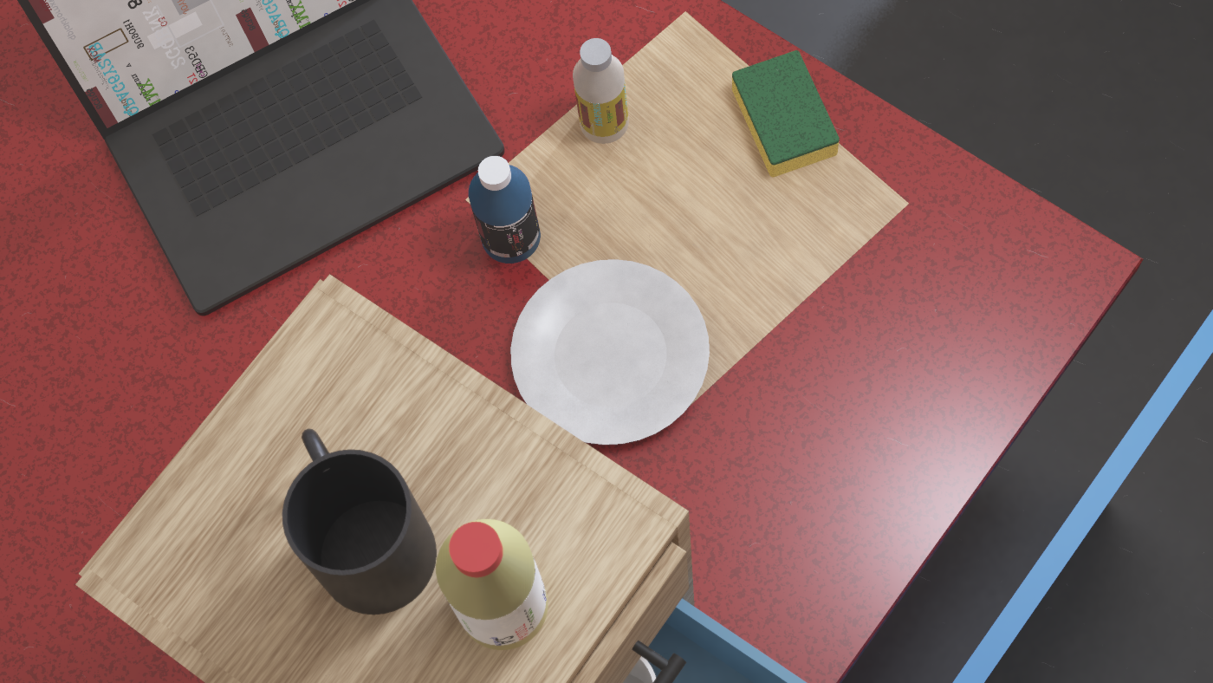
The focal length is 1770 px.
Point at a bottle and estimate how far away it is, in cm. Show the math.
Pixel: (504, 211)
Endpoints: (474, 216), (533, 202)
Apparent size = sqrt((533 - 474)^2 + (216 - 202)^2) = 61 px
True size: about 5.8 cm
Distance = focal length * true size / apparent size = 1770 * 5.8 / 61 = 168.3 cm
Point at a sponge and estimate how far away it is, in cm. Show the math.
Pixel: (785, 113)
Endpoints: (762, 61), (808, 164)
Apparent size = sqrt((808 - 762)^2 + (164 - 61)^2) = 113 px
True size: about 11.9 cm
Distance = focal length * true size / apparent size = 1770 * 11.9 / 113 = 186.4 cm
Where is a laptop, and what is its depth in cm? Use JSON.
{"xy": [266, 123], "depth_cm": 184.9}
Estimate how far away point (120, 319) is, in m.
1.789
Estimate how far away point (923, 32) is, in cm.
260.0
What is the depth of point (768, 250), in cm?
177.4
